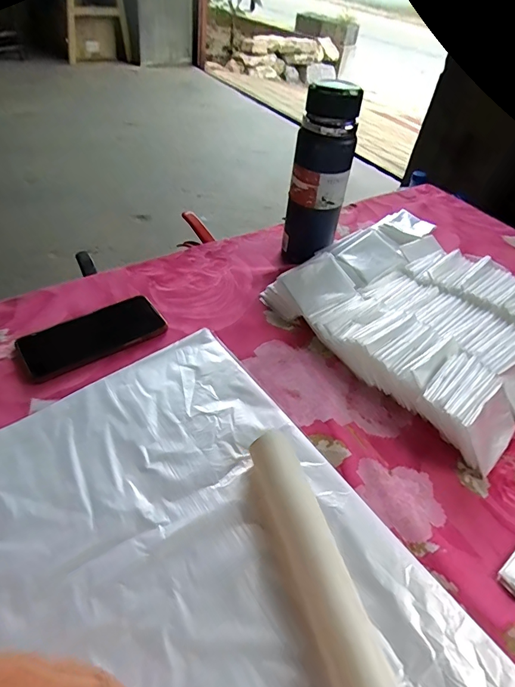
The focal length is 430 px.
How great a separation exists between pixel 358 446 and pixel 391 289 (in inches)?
9.17

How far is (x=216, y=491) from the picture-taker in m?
0.39

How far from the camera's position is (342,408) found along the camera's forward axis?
46.8 centimetres

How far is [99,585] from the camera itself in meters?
0.33

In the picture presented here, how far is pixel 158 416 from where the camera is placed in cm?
43.9

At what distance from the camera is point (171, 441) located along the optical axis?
1.376 ft

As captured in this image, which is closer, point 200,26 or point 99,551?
point 99,551

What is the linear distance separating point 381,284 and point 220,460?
1.061 ft

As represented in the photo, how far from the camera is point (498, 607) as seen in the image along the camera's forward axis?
0.34 meters

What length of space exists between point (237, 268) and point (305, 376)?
0.22m

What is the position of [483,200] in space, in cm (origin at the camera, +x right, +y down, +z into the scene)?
(78.9, -50.1, 150.2)

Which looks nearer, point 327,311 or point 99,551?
point 99,551

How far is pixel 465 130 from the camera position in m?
1.44

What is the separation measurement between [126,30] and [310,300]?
228.5 centimetres

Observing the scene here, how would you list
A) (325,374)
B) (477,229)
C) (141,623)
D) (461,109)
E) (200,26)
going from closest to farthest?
(141,623) → (325,374) → (477,229) → (461,109) → (200,26)

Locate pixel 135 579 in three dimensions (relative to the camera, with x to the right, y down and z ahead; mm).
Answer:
(-95, 184, 334)

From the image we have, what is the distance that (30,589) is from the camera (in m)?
0.33

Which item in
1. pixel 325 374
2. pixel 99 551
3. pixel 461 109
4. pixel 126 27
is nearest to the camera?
pixel 99 551

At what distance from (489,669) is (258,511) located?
0.650 feet

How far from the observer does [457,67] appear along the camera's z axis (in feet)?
4.44

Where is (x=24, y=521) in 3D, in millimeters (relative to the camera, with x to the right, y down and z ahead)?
(-195, 149, 361)

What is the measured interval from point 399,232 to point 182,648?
57.5 cm

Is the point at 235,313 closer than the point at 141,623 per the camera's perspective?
No
